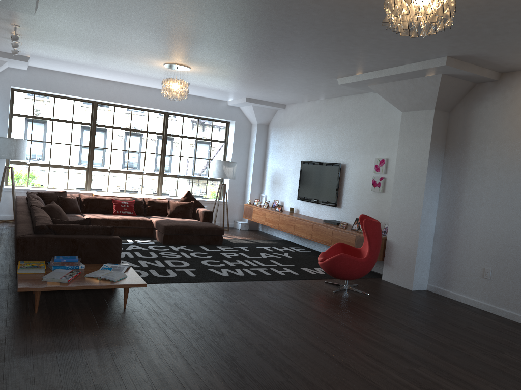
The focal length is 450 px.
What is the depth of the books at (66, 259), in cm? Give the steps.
Edge pixels: (54, 258), (78, 258)
True size ≈ 25.2 cm
Size in pixels = 78 - 54 = 24 px
Distance from the camera = focal length · true size / size in pixels = 450 · 25.2 / 24 = 472.5 cm
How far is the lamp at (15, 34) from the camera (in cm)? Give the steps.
Edge pixels: (15, 24), (15, 41)
True size ≈ 21.4 cm
Size in pixels = 41 - 24 = 17 px
Distance from the camera = focal length · true size / size in pixels = 450 · 21.4 / 17 = 566.5 cm
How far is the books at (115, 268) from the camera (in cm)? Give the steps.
Edge pixels: (100, 267), (128, 268)
True size ≈ 29.5 cm
Size in pixels = √((128 - 100)² + (268 - 267)²) = 28 px
Distance from the camera = focal length · true size / size in pixels = 450 · 29.5 / 28 = 474.1 cm
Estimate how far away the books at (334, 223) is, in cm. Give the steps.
Edge pixels: (323, 220), (347, 225)
True size ≈ 44.8 cm
Size in pixels = √((347 - 323)² + (225 - 220)²) = 25 px
Distance from the camera = focal length · true size / size in pixels = 450 · 44.8 / 25 = 806.4 cm
